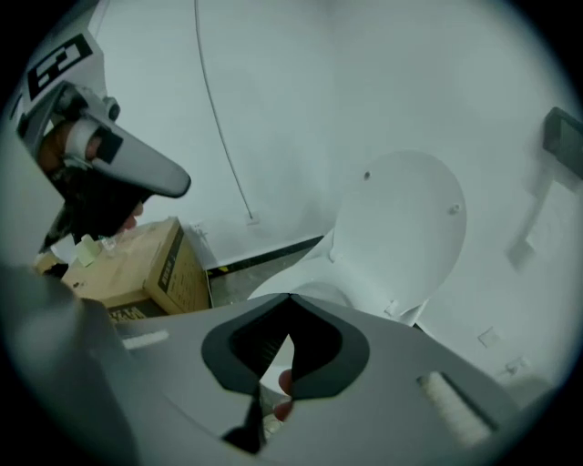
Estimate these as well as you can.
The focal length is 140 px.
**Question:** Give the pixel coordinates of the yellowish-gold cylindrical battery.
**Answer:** not visible

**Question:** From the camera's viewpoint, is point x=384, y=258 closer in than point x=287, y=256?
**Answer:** yep

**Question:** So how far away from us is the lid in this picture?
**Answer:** 29.6 cm

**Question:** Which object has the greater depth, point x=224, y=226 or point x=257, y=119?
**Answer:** point x=224, y=226

